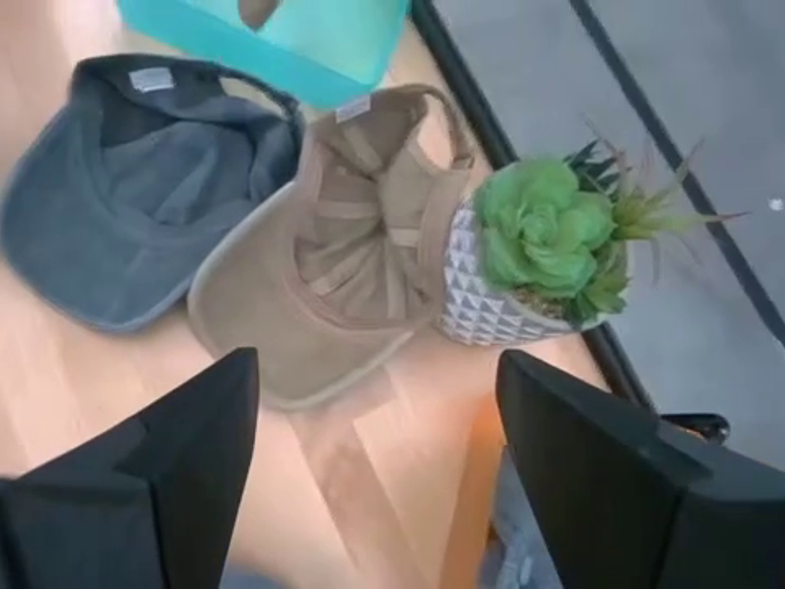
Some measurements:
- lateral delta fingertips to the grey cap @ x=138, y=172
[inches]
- 6.9 inches to the left
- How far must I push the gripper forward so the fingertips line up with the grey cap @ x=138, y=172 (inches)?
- approx. 14.1 inches
